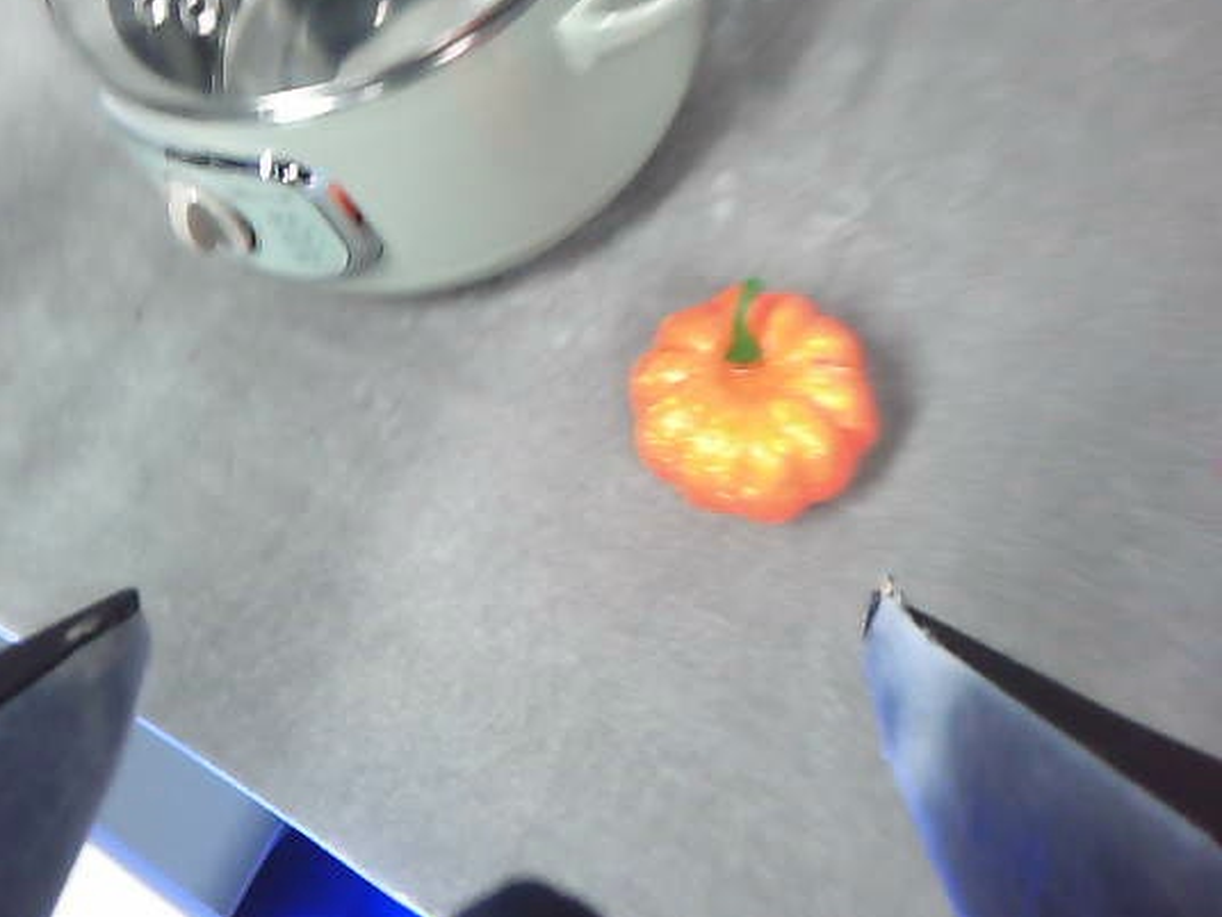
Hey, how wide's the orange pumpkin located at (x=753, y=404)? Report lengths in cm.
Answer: About 8.0 cm.
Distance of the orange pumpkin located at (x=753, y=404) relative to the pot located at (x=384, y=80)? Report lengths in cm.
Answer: About 15.7 cm.
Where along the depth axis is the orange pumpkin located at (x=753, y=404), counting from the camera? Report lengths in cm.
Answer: About 33.6 cm.
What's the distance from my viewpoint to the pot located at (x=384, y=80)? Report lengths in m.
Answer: About 0.324 m.
